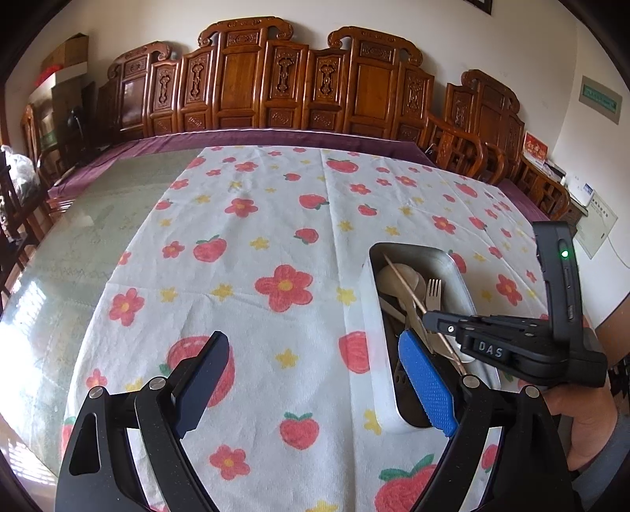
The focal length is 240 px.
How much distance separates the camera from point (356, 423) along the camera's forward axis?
191mm

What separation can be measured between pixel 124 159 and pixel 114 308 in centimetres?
63.7

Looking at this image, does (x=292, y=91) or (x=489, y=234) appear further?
(x=292, y=91)

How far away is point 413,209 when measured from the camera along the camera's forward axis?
452 millimetres

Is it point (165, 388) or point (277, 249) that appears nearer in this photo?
point (165, 388)

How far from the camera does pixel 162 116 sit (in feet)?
3.241

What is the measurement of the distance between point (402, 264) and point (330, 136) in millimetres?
986

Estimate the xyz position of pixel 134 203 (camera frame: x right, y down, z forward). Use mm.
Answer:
(-374, -135, 389)

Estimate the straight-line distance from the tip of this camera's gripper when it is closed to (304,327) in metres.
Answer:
0.131

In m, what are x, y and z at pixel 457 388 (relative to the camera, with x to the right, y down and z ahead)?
(0.053, 0.044, 0.070)

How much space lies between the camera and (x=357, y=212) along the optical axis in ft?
1.369

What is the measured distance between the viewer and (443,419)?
0.216 feet

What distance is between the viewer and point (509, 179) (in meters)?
1.186

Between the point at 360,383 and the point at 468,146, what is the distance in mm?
1026

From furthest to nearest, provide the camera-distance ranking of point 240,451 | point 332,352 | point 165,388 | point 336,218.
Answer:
point 336,218 > point 332,352 > point 240,451 > point 165,388

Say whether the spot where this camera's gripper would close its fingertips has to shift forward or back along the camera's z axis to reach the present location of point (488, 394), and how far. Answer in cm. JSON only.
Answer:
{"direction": "back", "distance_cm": 7.0}

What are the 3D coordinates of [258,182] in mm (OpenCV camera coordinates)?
(-111, -170, 455)

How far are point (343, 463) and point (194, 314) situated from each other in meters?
0.221

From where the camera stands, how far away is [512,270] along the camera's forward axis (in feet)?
1.205

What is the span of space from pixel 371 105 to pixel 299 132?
0.420 m

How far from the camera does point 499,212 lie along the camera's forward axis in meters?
0.536

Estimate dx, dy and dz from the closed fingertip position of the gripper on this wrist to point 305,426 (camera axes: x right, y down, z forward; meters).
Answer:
(-0.008, 0.109, 0.056)

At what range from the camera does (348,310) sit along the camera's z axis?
0.914ft

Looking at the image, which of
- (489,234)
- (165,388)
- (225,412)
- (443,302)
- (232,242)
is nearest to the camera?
(165,388)

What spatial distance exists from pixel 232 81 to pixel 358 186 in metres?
1.064

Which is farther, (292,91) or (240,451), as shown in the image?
(292,91)

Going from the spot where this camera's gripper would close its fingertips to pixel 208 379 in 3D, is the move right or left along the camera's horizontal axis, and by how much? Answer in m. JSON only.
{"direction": "left", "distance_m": 0.044}
